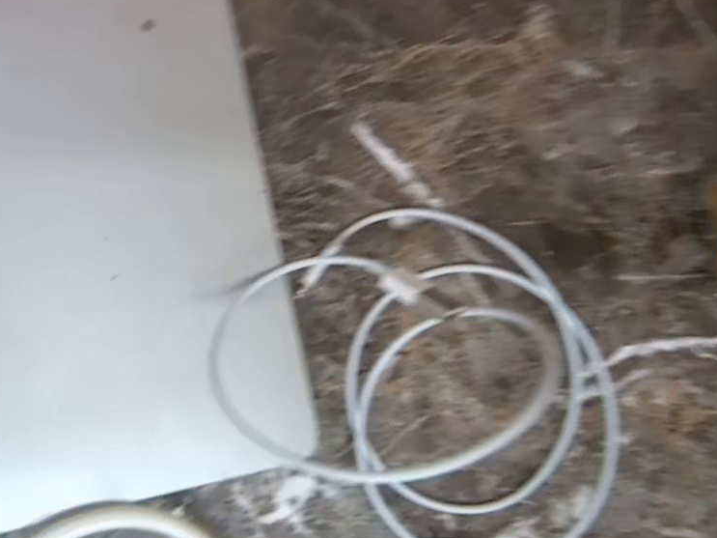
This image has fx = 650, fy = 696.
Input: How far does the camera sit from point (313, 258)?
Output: 26.1 centimetres
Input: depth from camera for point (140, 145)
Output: 23.9 centimetres
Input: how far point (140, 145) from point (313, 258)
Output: 7.9 centimetres
